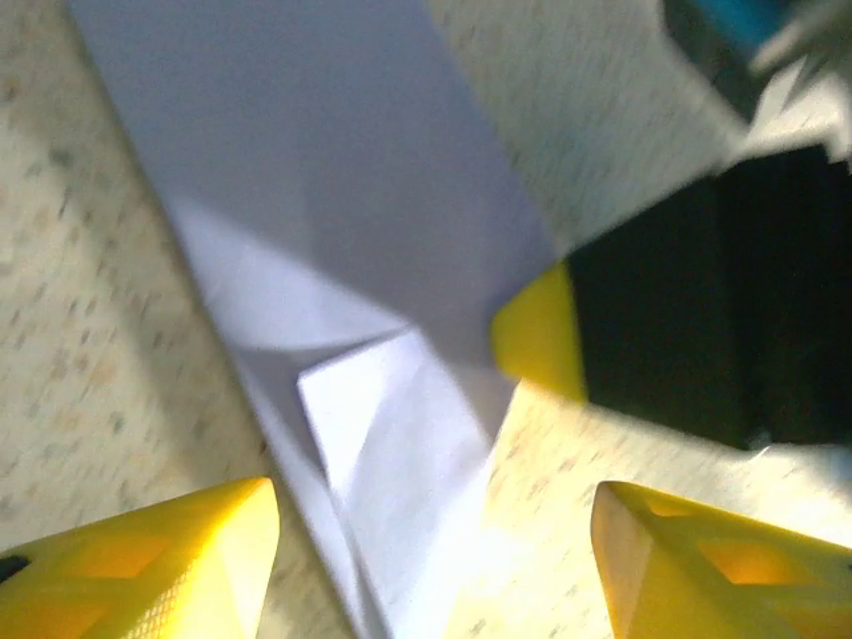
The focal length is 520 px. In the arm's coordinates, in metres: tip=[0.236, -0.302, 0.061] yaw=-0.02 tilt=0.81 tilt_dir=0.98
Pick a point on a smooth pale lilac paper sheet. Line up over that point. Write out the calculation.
Smooth pale lilac paper sheet: pixel (350, 212)
Where the gripper would land: (342, 479)
Error right in the image ≈ 0.000 m
Error up in the image ≈ 0.073 m
Image right, in the arm's axes = (cos(yaw), sin(yaw)) = (cos(-0.02), sin(-0.02)) = (1.000, -0.020)
Image up, in the arm's axes = (-sin(yaw), cos(yaw)) = (0.020, 1.000)
Move = error right × image right + error up × image up = 0.000 × (1.000, -0.020) + 0.073 × (0.020, 1.000) = (0.001, 0.073) m
Target = tip + move = (0.236, -0.302) + (0.001, 0.073) = (0.237, -0.229) m
Length of the move = √(0.001² + 0.073²) = 0.073 m
Lined up to begin with (within 0.02 m)? 0.073 ≥ 0.02, so no
